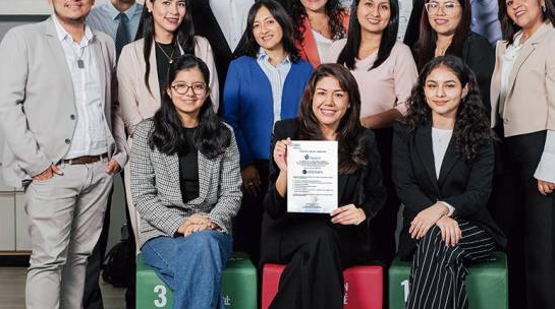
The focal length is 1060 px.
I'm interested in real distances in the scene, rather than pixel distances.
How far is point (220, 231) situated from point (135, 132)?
48 cm

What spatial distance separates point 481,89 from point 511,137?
226mm

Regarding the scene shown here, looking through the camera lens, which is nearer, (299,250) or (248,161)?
(299,250)

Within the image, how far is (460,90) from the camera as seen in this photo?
378cm

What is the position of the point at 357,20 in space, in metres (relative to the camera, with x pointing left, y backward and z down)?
(-0.32, -4.25, -0.54)

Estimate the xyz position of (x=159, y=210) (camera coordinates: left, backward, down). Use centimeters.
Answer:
(42, -374, 20)

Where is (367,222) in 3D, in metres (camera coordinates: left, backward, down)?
(-0.32, -3.74, 0.24)

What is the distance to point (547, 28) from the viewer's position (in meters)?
4.06

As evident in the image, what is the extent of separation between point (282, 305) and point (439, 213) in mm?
648

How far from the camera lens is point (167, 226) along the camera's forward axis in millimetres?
3711

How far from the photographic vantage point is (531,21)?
4.06 m

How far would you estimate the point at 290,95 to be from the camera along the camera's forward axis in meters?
4.19

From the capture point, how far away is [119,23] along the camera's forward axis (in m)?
4.80

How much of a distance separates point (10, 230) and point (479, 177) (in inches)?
131

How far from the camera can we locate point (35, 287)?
152 inches

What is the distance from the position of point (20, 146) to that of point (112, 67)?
1.80 feet

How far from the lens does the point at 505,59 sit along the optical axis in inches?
164

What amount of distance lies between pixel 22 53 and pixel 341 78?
1.14 m

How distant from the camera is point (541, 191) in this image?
404cm

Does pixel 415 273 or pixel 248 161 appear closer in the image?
pixel 415 273
